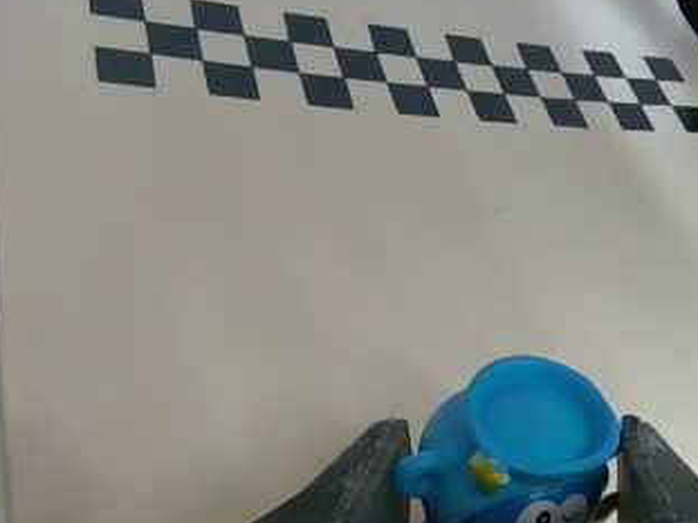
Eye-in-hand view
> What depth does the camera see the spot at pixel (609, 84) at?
275 mm
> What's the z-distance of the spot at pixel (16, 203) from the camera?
184 mm
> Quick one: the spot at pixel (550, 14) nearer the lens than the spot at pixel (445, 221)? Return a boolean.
false
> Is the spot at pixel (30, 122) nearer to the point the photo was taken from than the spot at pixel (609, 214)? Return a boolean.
true
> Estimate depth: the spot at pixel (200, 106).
218 mm
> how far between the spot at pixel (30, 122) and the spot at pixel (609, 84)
169 mm
